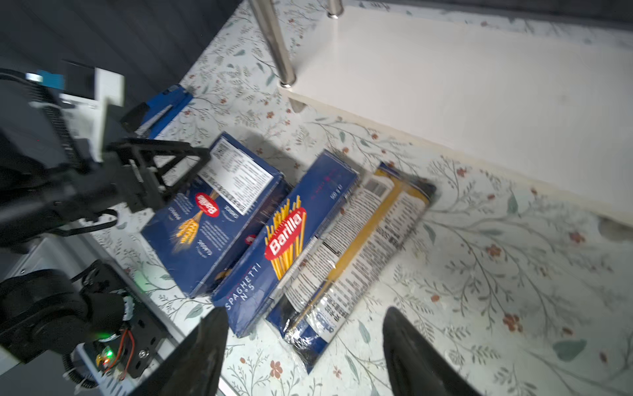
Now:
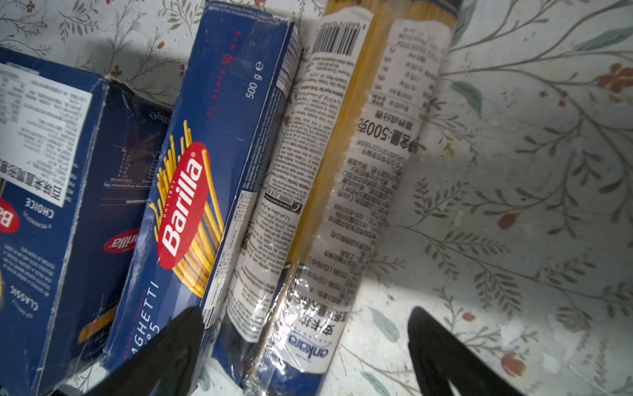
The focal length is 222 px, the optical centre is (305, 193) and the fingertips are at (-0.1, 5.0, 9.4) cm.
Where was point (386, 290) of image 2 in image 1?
[369, 313]
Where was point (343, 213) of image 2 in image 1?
[359, 264]
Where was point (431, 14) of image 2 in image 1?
[417, 195]
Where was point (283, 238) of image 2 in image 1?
[328, 265]
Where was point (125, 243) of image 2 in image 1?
[249, 240]
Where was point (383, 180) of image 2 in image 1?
[381, 256]
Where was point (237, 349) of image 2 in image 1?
[288, 313]
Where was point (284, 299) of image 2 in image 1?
[321, 294]
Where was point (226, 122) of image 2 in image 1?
[317, 204]
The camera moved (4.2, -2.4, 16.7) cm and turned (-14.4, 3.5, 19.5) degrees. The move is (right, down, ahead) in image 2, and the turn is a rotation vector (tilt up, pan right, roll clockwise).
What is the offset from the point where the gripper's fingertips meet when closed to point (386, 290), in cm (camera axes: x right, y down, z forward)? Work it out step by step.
Match in image 1: (369, 313)
Lens distortion: small, but non-square pixels can throw off triangulation
Depth ≈ 14.9 cm
Right of the camera ≈ 5.5 cm
Down from the camera ≈ 6.1 cm
From the fingertips = (right, down, depth) - fingertips = (5.5, 6.1, 14.9) - (-0.1, 5.0, 9.4) = (5.6, 1.1, 5.5) cm
Would the fingertips close on that exact spot? no
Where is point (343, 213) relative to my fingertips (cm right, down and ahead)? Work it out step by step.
Match in image 1: (359, 264)
Lens distortion: small, but non-square pixels can throw off triangulation
Depth ≈ 13.3 cm
Right of the camera = (x - centre x) * depth / focal length = (343 - 305) * 13.3 / 222 = 2.3 cm
Down from the camera = (y - centre y) * depth / focal length = (213 - 193) * 13.3 / 222 = 1.2 cm
From the fingertips = (right, down, depth) - fingertips = (2.3, 1.2, 13.3) - (-0.1, 5.0, 9.4) = (2.4, -3.8, 3.9) cm
Would the fingertips close on that exact spot? no
